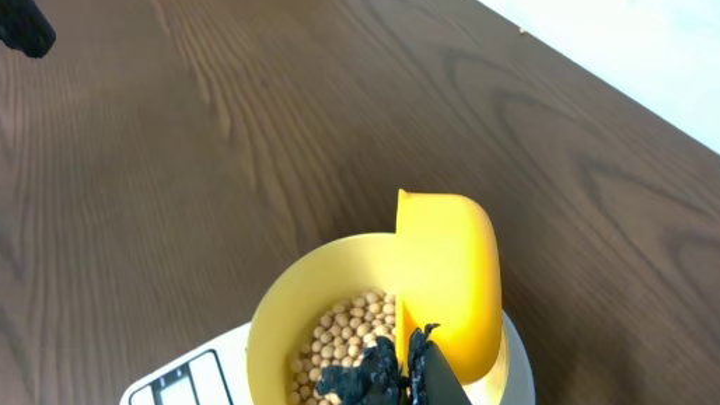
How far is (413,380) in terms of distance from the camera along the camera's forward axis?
0.254ft

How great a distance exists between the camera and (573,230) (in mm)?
331

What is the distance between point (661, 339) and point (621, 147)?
17.8 centimetres

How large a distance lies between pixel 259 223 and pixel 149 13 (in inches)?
15.81

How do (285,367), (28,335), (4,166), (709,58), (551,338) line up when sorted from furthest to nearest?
(4,166), (709,58), (28,335), (551,338), (285,367)

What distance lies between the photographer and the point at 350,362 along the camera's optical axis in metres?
0.23

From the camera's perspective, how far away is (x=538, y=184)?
1.193 ft

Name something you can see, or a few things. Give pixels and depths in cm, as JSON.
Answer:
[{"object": "yellow scoop", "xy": [451, 285], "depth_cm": 12.2}]

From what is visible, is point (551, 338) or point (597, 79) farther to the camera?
point (597, 79)

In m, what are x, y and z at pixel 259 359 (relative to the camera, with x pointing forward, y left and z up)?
(0.215, 0.047, -0.074)

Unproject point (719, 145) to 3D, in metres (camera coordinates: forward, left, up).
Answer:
(0.365, -0.305, 0.049)

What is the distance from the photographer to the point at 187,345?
11.85 inches

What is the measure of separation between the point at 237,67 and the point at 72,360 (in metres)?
0.33

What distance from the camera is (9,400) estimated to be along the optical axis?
289 millimetres

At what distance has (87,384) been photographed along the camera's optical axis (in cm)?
29.1

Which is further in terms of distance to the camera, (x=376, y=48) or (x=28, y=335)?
(x=376, y=48)

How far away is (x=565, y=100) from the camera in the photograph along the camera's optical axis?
0.43 meters

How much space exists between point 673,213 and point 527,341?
0.542 ft
